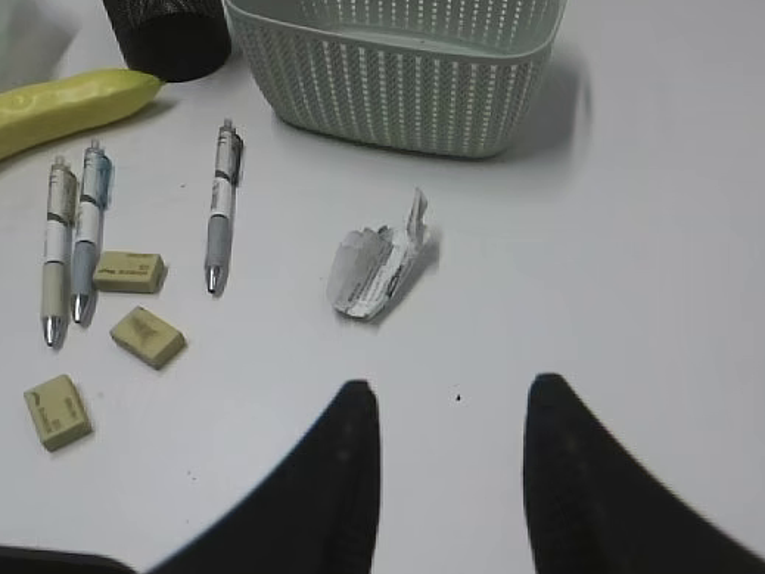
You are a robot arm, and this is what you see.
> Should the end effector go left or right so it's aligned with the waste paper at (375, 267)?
left
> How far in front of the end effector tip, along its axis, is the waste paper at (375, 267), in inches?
10.8
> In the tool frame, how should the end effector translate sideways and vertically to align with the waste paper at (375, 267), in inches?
1.6 to the left, 3.4 down
